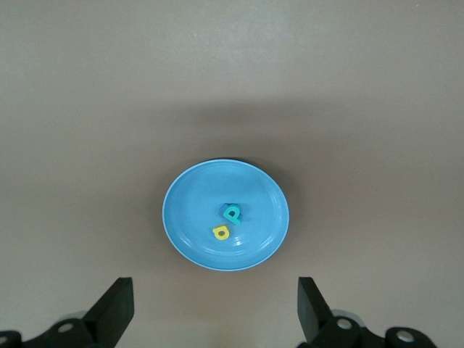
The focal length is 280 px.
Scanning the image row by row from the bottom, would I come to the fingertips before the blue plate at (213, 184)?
Yes.
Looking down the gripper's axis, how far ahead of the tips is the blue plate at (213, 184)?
Approx. 27.7 cm.
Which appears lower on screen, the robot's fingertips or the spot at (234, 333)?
In the photo, the spot at (234, 333) appears lower than the robot's fingertips.
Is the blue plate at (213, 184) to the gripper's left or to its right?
From what I can see, left.
